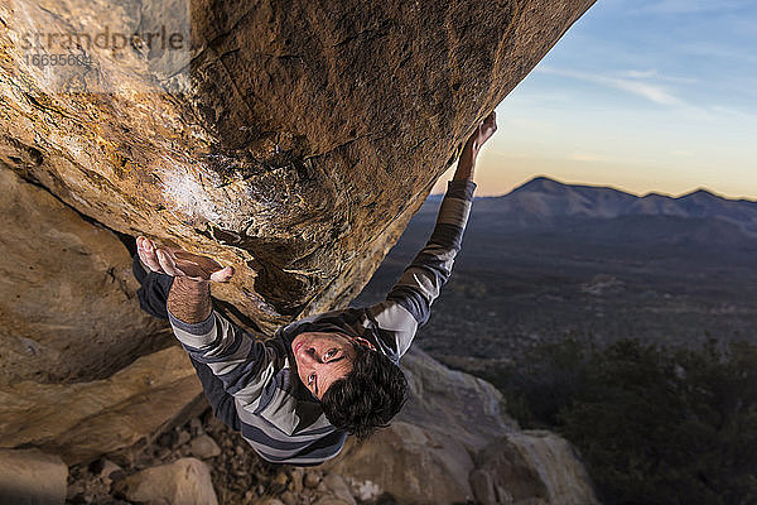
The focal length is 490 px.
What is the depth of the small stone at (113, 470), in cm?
318.9
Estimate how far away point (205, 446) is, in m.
3.61
